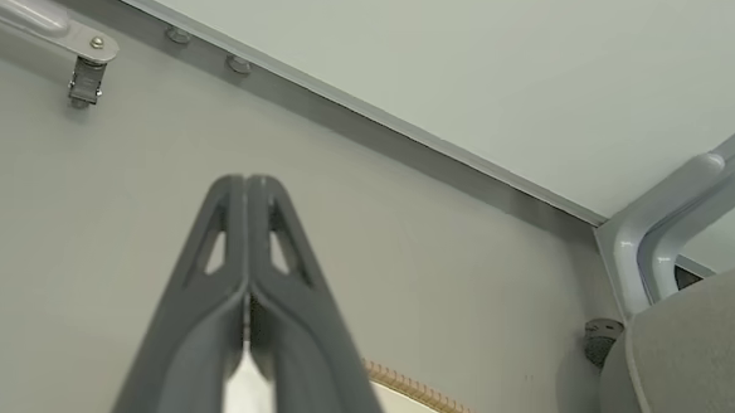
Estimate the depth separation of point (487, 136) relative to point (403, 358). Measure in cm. 14.3cm.
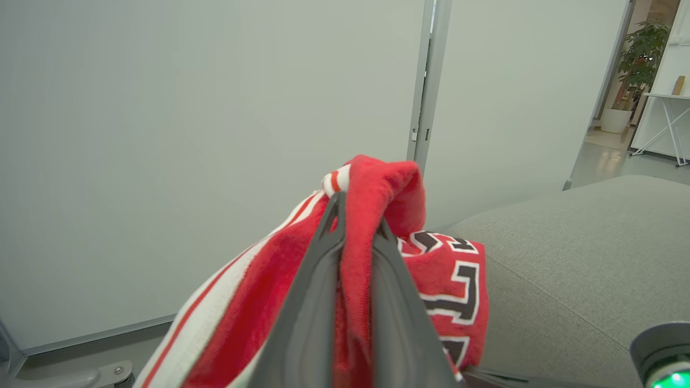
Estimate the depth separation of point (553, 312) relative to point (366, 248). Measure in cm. 30.5cm.
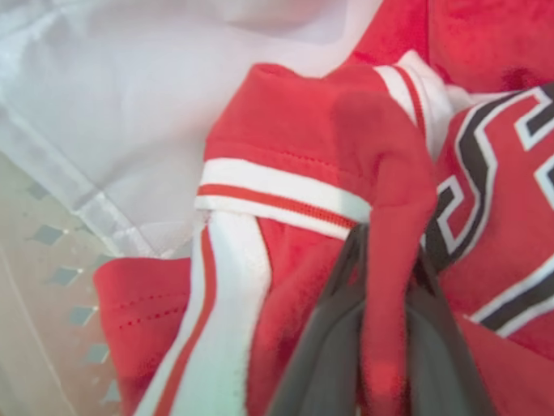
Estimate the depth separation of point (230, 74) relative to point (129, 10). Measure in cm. 2.5cm.
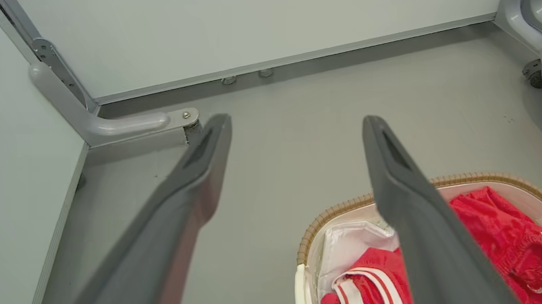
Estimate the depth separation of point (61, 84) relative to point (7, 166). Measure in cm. 9.9cm.
